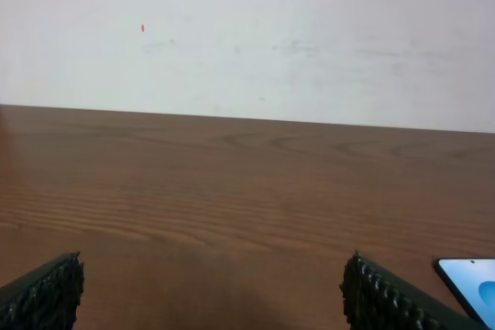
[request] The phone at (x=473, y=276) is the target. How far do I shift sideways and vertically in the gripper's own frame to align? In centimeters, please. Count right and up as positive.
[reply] (+25.0, -15.0)
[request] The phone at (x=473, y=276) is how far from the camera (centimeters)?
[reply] 28.5
